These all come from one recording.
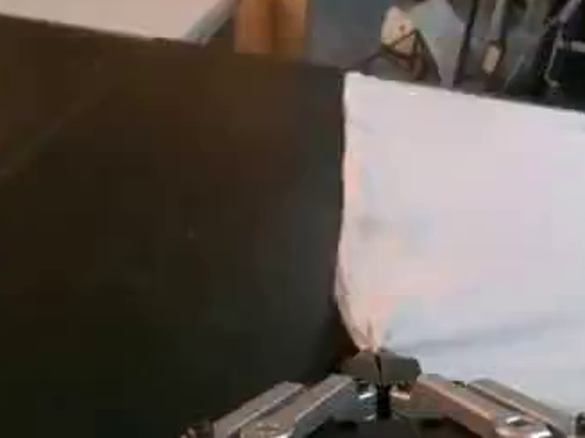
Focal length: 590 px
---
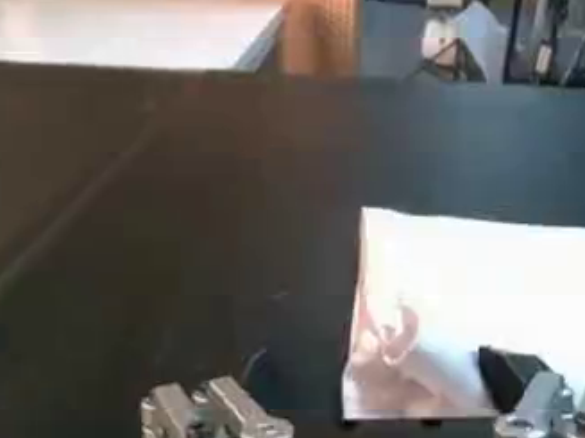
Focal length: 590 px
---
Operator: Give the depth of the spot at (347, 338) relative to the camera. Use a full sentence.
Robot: The spot at (347, 338) lies at roughly 25.6 cm from the camera.
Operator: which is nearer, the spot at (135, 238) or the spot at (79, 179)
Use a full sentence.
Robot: Measured from the camera, the closer of the spot at (135, 238) and the spot at (79, 179) is the spot at (135, 238).
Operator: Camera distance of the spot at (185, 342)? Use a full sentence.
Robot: The spot at (185, 342) lies at roughly 26.0 cm from the camera.
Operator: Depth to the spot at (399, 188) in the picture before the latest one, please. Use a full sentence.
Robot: The spot at (399, 188) in the picture before the latest one is at a depth of 42.0 cm.
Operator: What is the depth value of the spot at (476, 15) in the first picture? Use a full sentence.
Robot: The camera is separated from the spot at (476, 15) in the first picture by 352.1 cm.
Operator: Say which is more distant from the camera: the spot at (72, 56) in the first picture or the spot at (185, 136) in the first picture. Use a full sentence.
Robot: Of the spot at (72, 56) in the first picture and the spot at (185, 136) in the first picture, the one with the larger depth is the spot at (72, 56) in the first picture.
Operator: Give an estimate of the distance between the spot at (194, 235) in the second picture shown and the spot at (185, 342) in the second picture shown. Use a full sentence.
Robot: From the spot at (194, 235) in the second picture shown to the spot at (185, 342) in the second picture shown it is 9.1 cm.
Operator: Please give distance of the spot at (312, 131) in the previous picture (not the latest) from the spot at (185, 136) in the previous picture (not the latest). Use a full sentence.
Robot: Going straight from the spot at (312, 131) in the previous picture (not the latest) to the spot at (185, 136) in the previous picture (not the latest) covers 10.6 cm.
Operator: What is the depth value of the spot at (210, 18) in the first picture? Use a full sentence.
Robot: The distance between the lens and the spot at (210, 18) in the first picture is 83.4 cm.
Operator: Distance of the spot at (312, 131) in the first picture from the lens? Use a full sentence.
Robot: Measured from the camera, the spot at (312, 131) in the first picture is 50.4 cm away.
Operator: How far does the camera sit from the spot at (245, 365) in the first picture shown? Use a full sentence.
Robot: The camera sees the spot at (245, 365) in the first picture shown at a depth of 27.0 cm.
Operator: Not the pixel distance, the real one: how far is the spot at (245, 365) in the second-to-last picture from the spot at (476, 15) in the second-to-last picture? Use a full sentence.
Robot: The actual distance between the spot at (245, 365) in the second-to-last picture and the spot at (476, 15) in the second-to-last picture is close to 369.0 cm.
